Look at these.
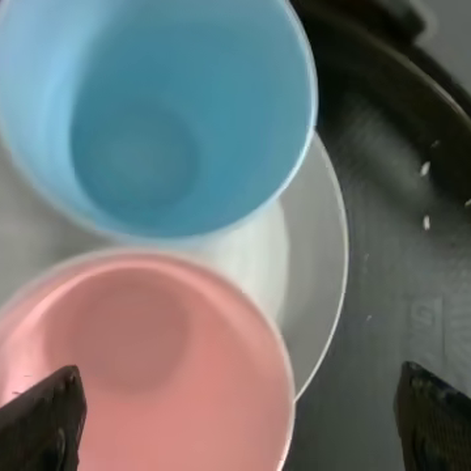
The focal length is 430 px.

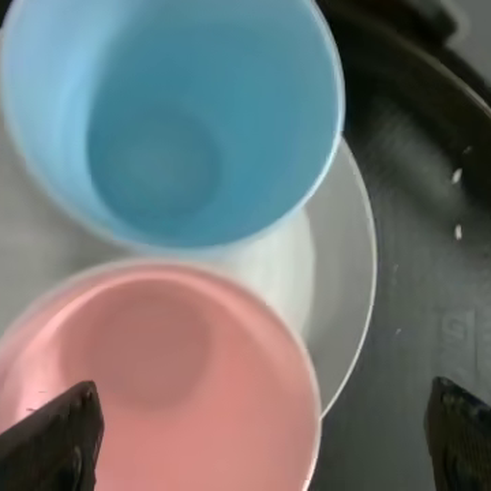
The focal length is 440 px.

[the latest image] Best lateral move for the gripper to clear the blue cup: right.
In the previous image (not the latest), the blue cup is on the left.
